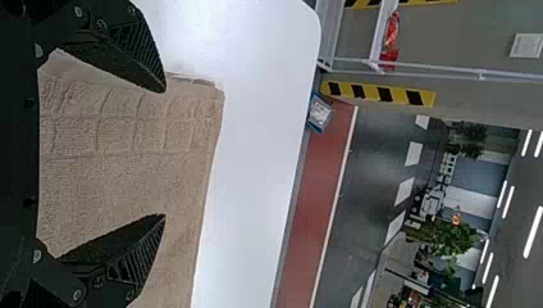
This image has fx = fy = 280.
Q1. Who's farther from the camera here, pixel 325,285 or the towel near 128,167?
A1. I'd go with pixel 325,285.

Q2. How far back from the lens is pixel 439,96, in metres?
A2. 1.697 metres, roughly.

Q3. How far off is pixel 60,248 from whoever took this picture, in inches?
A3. About 8.2 inches from the camera.

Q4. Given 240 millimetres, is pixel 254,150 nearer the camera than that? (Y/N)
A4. N

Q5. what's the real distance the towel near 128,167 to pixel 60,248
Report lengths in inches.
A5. That's roughly 3.0 inches.

